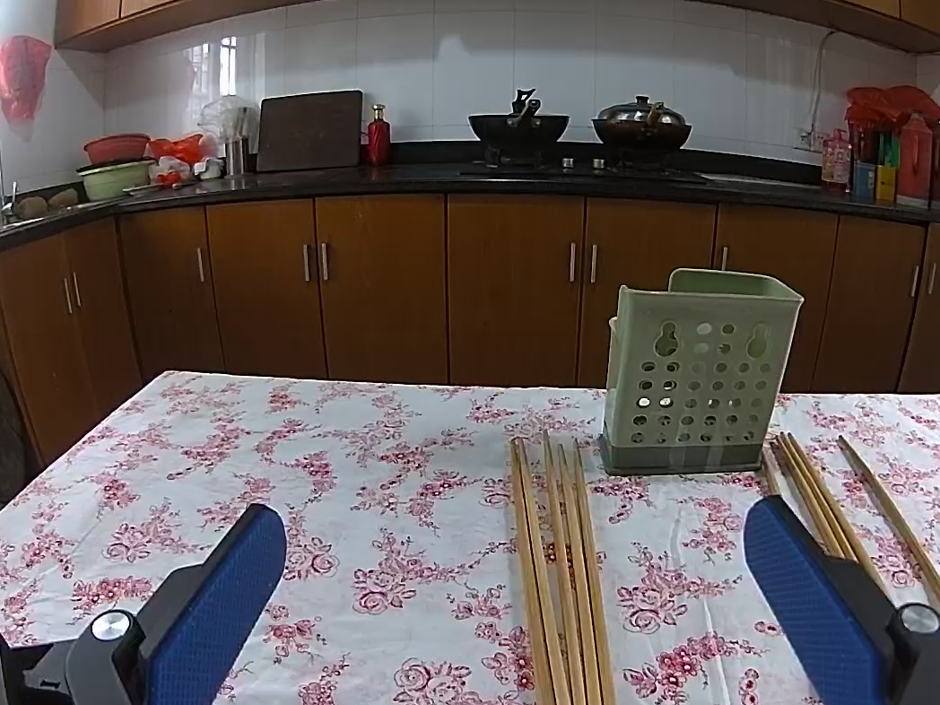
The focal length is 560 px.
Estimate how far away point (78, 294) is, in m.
1.27
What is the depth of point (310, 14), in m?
1.73
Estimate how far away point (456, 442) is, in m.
0.43
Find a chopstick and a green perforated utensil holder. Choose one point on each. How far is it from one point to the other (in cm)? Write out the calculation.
Chopstick: pixel (560, 502), depth ≈ 36.6 cm
Green perforated utensil holder: pixel (699, 349), depth ≈ 36.0 cm
Offset across the image ≈ 14.0 cm
Depth offset = 36.6 - 36.0 = 0.6 cm
Distance = √(offset across the image² + depth offset²) = √(14.0² + 0.6²) = 14.0 cm
